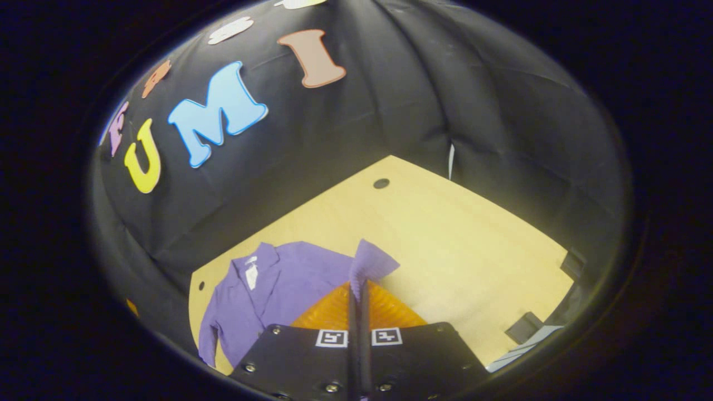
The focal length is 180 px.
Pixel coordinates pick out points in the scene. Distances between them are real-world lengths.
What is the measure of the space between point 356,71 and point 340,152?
0.339 meters

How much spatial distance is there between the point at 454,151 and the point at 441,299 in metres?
0.631

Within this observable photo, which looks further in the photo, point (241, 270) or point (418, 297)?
point (241, 270)

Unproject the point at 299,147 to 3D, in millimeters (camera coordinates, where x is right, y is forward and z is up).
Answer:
(-185, 516, 208)

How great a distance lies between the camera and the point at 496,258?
0.243 metres

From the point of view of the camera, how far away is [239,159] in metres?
0.458

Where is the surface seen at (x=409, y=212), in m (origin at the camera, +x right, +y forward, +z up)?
(0.122, 0.416, -0.020)

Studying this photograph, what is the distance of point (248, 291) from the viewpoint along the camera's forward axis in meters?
0.367

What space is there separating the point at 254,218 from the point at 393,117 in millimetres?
647

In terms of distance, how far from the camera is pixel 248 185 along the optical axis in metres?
0.517

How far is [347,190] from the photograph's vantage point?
587mm

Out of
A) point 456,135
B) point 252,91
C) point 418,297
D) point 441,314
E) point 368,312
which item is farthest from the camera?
point 456,135

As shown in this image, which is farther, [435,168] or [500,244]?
[435,168]

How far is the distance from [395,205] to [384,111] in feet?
1.233

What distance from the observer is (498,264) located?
232mm

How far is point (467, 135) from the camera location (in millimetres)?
514

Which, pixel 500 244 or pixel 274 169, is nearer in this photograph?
pixel 500 244

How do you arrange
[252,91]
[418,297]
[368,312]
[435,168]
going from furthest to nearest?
[435,168] > [252,91] > [418,297] > [368,312]

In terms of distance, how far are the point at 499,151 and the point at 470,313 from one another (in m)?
0.554

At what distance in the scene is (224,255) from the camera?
543 mm

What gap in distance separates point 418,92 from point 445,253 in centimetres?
60.4

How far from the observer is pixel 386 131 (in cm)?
58.2

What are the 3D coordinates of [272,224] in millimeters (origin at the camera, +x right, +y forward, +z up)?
(-311, 591, -80)
